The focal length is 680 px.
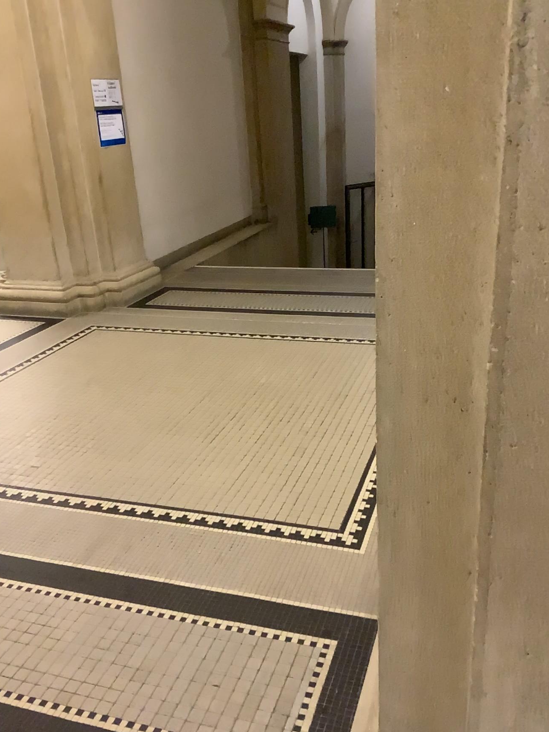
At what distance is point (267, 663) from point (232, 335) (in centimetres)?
316

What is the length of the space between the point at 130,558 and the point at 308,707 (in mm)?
959

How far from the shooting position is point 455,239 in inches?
41.1

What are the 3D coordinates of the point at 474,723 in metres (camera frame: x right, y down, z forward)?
(0.34, 0.61, 1.14)

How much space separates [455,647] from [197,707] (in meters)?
0.89

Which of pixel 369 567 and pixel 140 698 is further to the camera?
pixel 369 567

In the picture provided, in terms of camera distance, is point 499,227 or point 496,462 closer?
point 499,227

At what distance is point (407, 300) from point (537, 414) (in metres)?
0.29

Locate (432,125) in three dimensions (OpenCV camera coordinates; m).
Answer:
(0.23, -0.35, 1.00)

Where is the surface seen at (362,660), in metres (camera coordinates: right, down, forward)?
(0.26, 0.86, 1.98)

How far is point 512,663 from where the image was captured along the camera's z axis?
42.5 inches

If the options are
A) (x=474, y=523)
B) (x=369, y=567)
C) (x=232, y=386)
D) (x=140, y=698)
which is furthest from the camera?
(x=232, y=386)

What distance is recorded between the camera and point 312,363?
4.32 m

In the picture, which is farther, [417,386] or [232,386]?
[232,386]

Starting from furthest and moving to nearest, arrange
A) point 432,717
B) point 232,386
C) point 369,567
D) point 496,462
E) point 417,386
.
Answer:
point 232,386
point 369,567
point 432,717
point 417,386
point 496,462

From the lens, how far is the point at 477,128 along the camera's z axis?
0.98 metres

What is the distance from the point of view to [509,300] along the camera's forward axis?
874 mm

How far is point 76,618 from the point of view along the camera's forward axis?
2.23m

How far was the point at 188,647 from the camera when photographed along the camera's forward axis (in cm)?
208

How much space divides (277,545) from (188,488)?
1.96ft

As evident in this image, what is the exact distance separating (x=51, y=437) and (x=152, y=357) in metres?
1.19

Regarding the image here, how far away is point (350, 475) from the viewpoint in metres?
2.99

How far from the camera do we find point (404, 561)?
4.21ft
